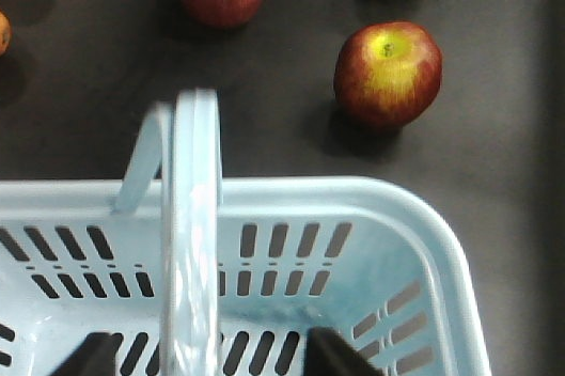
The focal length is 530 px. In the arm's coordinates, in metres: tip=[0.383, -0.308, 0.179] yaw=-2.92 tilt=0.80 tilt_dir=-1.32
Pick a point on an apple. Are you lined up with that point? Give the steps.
Apple: at (388, 69)
Going straight down, the gripper lands at: (212, 370)
Error right in the picture: about 0.125 m
Error up in the picture: about 0.234 m
Picture right, in the arm's axes = (cos(yaw), sin(yaw)) = (cos(-2.92), sin(-2.92)) = (-0.976, -0.220)
Picture up, in the arm's axes = (-sin(yaw), cos(yaw)) = (0.220, -0.976)
Move = error right * picture right + error up * picture up = 0.125 * (-0.976, -0.220) + 0.234 * (0.220, -0.976) = (-0.071, -0.256) m
Target = tip + move = (0.383, -0.308) + (-0.071, -0.256) = (0.312, -0.564) m
Length of the move = sqrt((-0.071)^2 + (-0.256)^2) = 0.266 m
Lined up (within 0.02 m)? 0.266 >= 0.02, so no
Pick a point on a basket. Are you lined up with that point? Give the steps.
Basket: at (1, 271)
Going straight down, the gripper lands at: (212, 370)
Error right in the picture: about -0.122 m
Error up in the picture: about 0.081 m
Picture right, in the arm's axes = (cos(yaw), sin(yaw)) = (cos(-2.92), sin(-2.92)) = (-0.976, -0.220)
Picture up, in the arm's axes = (-sin(yaw), cos(yaw)) = (0.220, -0.976)
Move = error right * picture right + error up * picture up = -0.122 * (-0.976, -0.220) + 0.081 * (0.220, -0.976) = (0.137, -0.052) m
Target = tip + move = (0.383, -0.308) + (0.137, -0.052) = (0.520, -0.360) m
Length of the move = sqrt(0.137^2 + (-0.052)^2) = 0.147 m
Lined up (within 0.02 m)? 0.147 >= 0.02, so no
